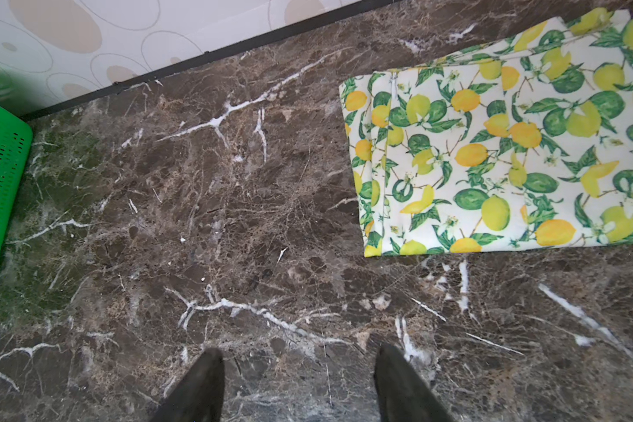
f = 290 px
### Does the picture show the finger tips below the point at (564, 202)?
yes

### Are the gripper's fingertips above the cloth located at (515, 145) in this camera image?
no

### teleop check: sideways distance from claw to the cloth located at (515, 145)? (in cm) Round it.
right by 18 centimeters

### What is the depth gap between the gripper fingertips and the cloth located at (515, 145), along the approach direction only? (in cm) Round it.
17 centimeters

